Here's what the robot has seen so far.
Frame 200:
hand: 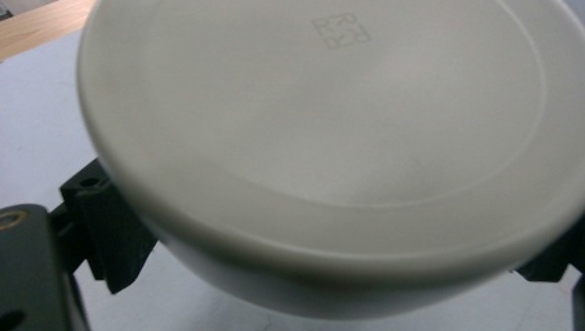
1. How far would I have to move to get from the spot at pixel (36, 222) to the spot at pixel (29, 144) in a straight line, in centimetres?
18 centimeters
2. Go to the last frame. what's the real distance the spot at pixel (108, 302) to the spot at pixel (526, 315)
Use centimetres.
22 centimeters
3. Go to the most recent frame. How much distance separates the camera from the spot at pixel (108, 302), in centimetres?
16 centimeters
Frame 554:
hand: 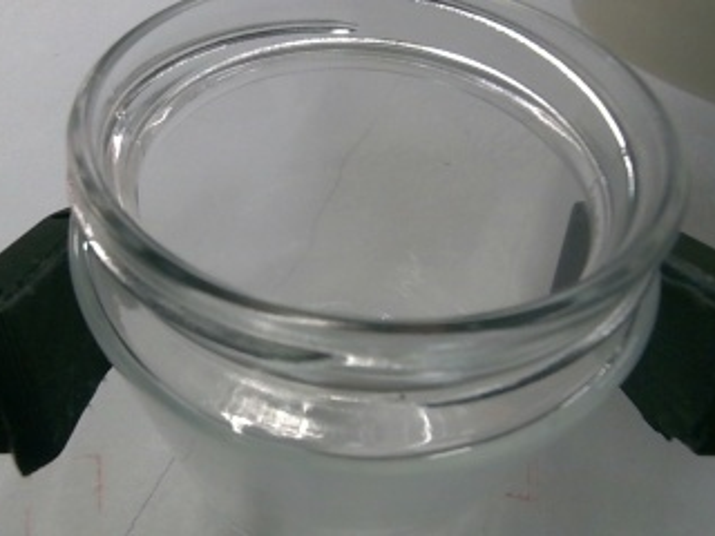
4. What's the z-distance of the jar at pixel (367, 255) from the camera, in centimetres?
19 centimeters
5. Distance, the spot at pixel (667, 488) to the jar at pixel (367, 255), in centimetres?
13 centimeters
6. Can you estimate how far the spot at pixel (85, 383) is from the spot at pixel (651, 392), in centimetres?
9 centimeters
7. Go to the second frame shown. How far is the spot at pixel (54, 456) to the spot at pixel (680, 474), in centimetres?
20 centimeters
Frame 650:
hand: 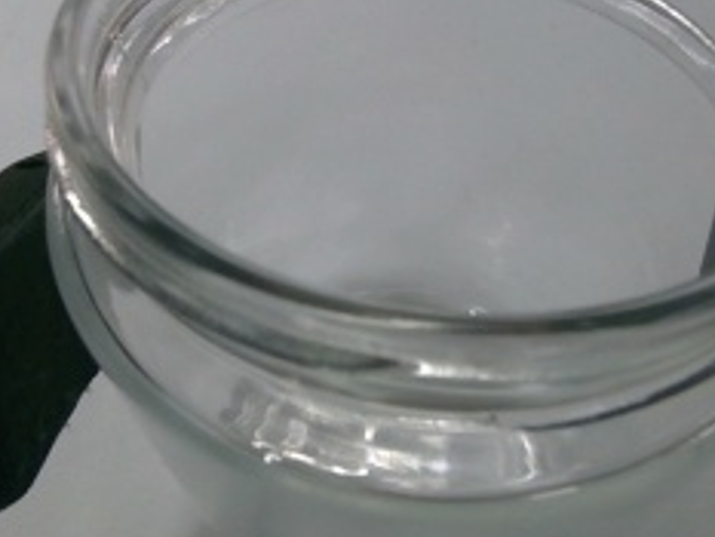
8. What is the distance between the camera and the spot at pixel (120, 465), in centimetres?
15 centimeters
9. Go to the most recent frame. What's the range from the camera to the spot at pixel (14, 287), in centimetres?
7 centimeters
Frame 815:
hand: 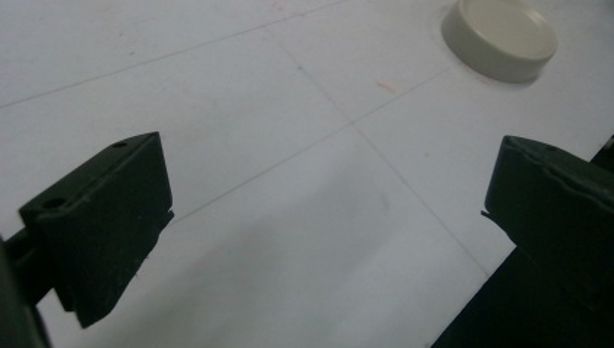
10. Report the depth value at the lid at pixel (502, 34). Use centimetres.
23 centimeters
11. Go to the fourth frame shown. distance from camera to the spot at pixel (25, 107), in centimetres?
15 centimeters
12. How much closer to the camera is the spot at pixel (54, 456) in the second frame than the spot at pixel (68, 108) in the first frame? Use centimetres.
15 centimeters
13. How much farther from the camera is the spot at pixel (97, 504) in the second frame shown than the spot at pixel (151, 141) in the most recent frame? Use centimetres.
7 centimeters
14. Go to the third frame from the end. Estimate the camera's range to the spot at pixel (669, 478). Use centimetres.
18 centimeters
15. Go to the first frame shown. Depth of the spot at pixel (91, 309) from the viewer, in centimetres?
15 centimeters
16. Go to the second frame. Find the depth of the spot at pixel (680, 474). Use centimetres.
18 centimeters
